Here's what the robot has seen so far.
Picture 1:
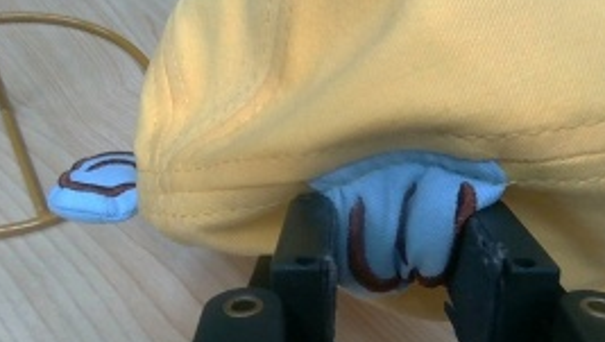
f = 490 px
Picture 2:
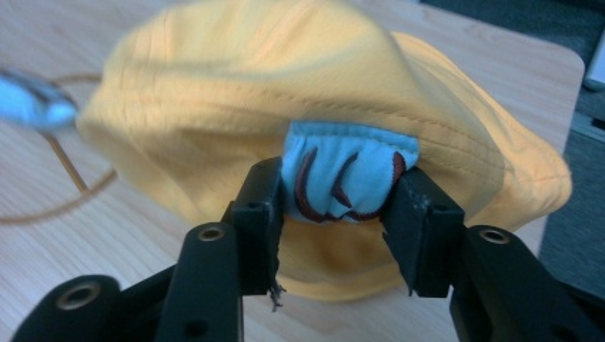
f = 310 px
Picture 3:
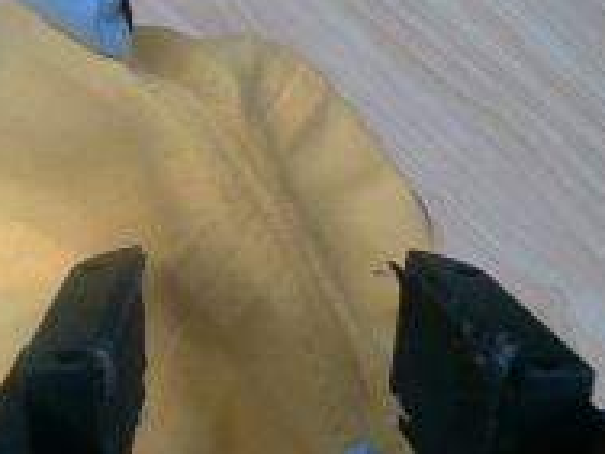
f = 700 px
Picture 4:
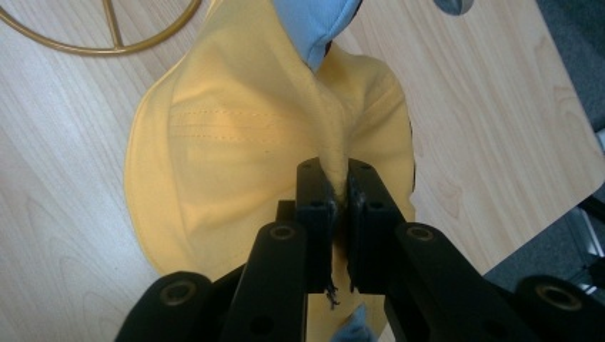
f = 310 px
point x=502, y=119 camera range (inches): 12.0
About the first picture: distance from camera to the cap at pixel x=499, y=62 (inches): 3.1
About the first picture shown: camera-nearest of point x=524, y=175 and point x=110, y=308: point x=524, y=175
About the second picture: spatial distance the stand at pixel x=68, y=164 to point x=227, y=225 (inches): 10.5
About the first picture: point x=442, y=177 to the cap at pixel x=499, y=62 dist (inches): 0.9
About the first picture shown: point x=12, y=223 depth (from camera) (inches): 9.4
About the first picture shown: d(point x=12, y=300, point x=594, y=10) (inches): 9.3
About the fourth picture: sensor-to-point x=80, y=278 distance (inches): 8.5
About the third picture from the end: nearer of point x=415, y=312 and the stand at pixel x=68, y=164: point x=415, y=312
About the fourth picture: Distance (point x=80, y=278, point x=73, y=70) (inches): 5.8
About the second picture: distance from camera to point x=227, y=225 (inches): 2.8
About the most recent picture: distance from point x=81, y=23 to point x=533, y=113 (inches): 16.0
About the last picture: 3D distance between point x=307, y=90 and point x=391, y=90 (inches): 2.8
